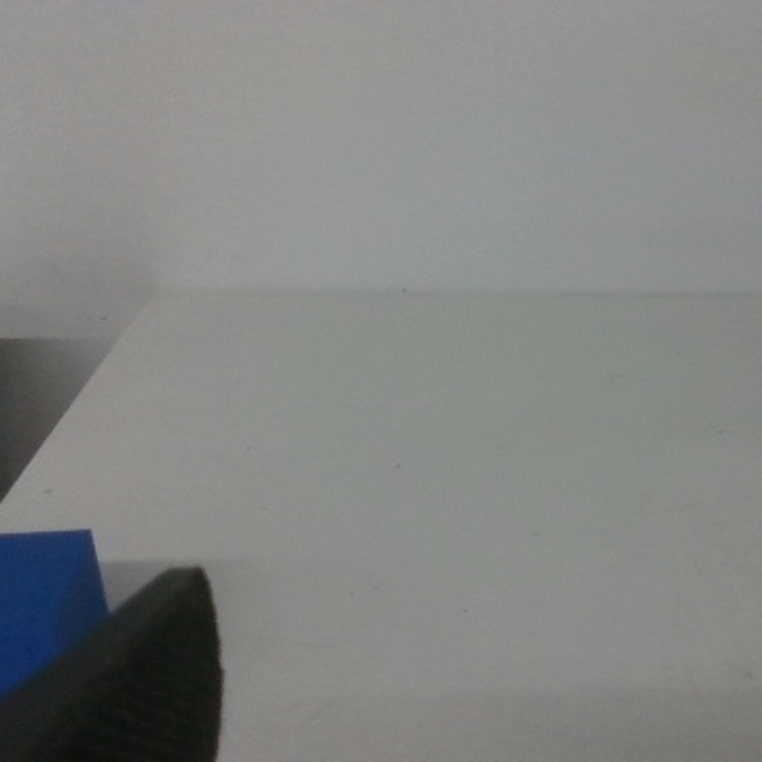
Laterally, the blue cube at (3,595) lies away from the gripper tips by 15.6 cm to the left.
